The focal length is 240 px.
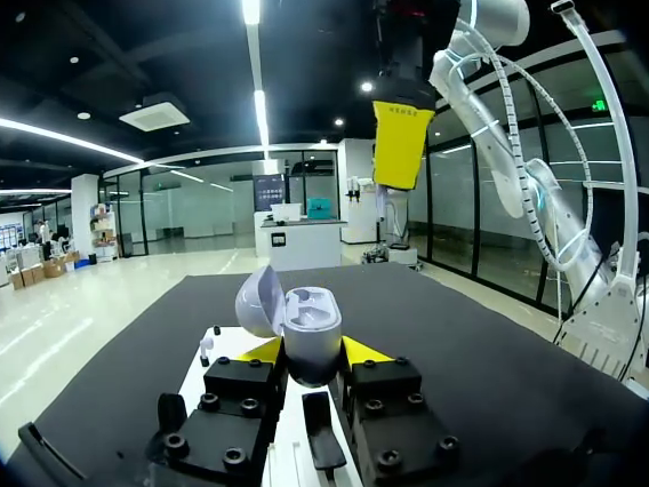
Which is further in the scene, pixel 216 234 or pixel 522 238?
pixel 216 234

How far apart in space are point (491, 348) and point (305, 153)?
5.063 meters

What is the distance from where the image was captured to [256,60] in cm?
195.3

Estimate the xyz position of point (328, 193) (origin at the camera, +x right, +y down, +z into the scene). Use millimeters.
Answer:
(83, -1024, 4897)

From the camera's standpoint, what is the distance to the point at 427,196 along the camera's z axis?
3390 millimetres

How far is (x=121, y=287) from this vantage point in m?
2.326

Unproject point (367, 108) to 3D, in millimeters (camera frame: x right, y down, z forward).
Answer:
(765, -2399, 3740)

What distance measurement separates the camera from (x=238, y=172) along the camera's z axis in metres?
4.823

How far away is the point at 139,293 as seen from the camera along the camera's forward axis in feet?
7.172

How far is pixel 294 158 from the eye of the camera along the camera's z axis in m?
4.975

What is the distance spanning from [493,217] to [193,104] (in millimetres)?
4459

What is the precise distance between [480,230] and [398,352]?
2.835 m

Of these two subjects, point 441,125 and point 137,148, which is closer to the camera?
point 441,125

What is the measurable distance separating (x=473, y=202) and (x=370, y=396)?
310.6 centimetres

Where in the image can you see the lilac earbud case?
(307, 334)

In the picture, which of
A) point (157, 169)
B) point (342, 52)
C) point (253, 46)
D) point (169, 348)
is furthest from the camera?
point (157, 169)

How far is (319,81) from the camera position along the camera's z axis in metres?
2.883

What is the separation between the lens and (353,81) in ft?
9.497
